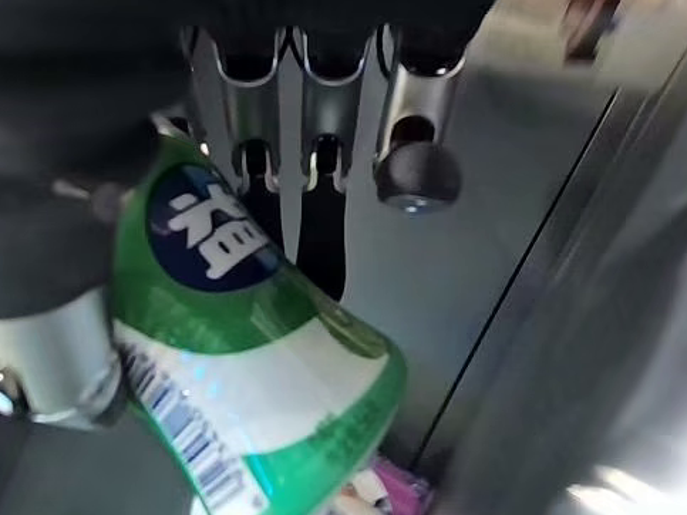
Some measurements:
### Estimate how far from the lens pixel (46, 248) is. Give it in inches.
Around 2.3 inches

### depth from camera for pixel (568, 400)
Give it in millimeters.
Around 173 millimeters

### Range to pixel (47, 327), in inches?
Around 2.6 inches

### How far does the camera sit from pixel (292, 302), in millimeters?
Around 91 millimeters

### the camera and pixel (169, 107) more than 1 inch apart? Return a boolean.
True

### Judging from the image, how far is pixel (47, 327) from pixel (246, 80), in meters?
Around 0.077 meters

